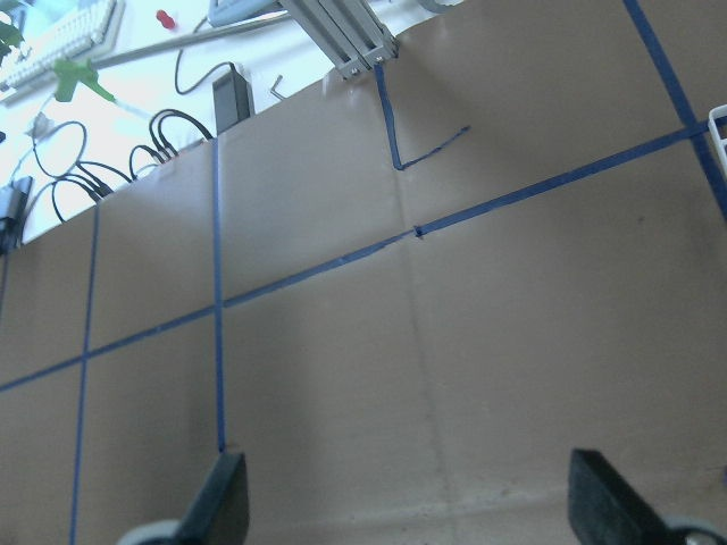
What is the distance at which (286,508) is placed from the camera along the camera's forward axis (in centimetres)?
48.2

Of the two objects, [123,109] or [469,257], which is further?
[123,109]

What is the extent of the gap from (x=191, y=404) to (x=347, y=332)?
210 mm

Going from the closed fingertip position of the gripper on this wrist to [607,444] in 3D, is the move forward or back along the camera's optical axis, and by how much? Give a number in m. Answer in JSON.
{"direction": "forward", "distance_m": 0.209}

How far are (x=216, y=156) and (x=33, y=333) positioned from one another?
40.2 cm

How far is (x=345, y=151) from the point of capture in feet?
1.872

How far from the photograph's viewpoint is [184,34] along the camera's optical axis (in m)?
0.932

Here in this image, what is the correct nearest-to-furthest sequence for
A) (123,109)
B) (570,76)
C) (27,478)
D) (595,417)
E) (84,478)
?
(595,417)
(570,76)
(84,478)
(27,478)
(123,109)

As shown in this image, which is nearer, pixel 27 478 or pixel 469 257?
pixel 469 257

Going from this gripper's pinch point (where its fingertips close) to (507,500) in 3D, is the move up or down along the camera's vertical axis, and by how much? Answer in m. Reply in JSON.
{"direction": "down", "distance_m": 0.112}

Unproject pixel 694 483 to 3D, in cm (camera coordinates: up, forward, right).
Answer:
(-13.8, 33.7, 21.0)

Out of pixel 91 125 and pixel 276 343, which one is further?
pixel 91 125

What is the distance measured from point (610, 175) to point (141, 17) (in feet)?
3.204

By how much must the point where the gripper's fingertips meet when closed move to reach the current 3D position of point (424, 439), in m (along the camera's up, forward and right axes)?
(-0.081, 0.276, 0.034)

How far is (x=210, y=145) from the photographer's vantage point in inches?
27.29

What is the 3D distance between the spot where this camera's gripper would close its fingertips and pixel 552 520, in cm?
27.1

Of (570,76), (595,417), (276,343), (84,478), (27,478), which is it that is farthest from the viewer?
(27,478)

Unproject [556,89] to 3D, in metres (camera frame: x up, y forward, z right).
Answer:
(0.161, 0.467, 0.166)

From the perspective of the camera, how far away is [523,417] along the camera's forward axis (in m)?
0.402

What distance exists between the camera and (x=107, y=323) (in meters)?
0.699

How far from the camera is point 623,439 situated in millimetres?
365

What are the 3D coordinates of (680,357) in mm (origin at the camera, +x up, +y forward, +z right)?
(-61, 361, 215)

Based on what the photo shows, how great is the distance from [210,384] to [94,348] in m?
0.229

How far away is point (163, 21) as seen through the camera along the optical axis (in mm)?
950

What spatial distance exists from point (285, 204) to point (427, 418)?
0.949 feet

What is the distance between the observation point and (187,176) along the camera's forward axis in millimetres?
699

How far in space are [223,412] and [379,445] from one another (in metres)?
0.191
